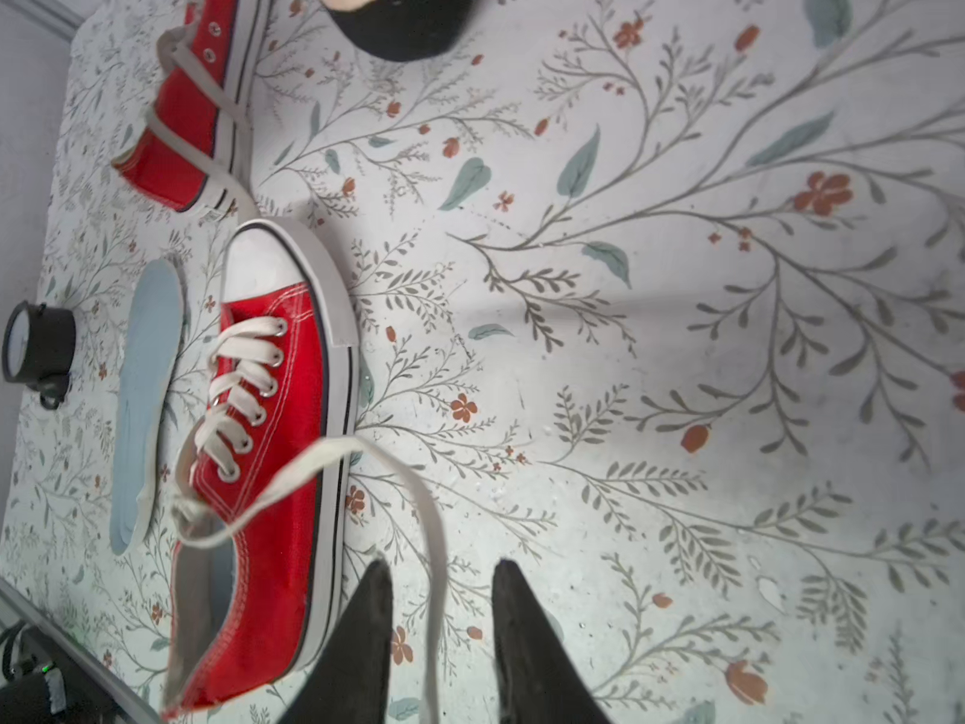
Q1. Pushing the shoe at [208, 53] from its left side in the image, would it travel toward the middle or the edge of the photo?
A1. The middle.

Q2. If the robot turns its camera a little to the right, does the blue-grey insole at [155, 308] move toward the middle of the view?
A2. No.

